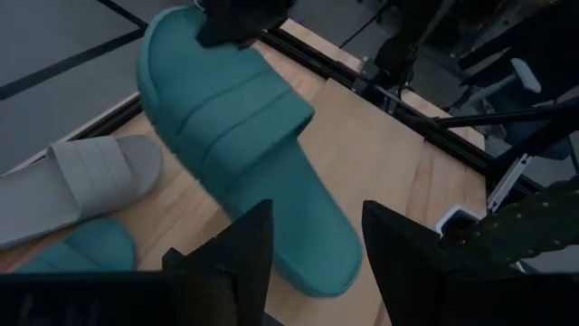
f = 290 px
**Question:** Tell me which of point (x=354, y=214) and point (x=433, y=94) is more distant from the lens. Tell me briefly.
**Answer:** point (x=433, y=94)

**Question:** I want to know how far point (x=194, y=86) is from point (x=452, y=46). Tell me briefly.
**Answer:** Best guess: 309.8 cm.

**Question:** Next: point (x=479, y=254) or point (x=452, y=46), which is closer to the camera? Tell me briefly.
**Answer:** point (x=479, y=254)

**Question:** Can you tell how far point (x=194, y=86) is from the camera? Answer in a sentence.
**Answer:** It's roughly 21.3 cm from the lens.

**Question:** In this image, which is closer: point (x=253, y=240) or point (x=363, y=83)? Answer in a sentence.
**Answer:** That's point (x=253, y=240).

